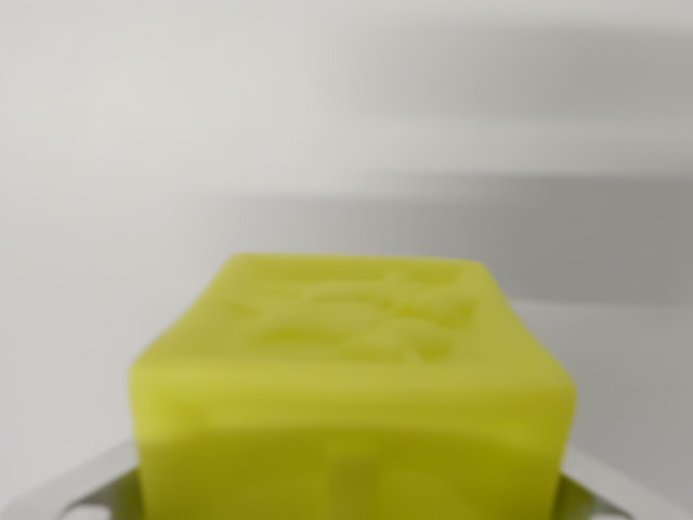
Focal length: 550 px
**Has the surface at (5, 41) got more than 44 cm of space between it and the camera?**
No.

**Has the surface at (410, 104) got more than 9 cm of space between it and the camera?**
Yes.

**Has the surface at (668, 394) got more than 17 cm of space between it and the camera?**
Yes.

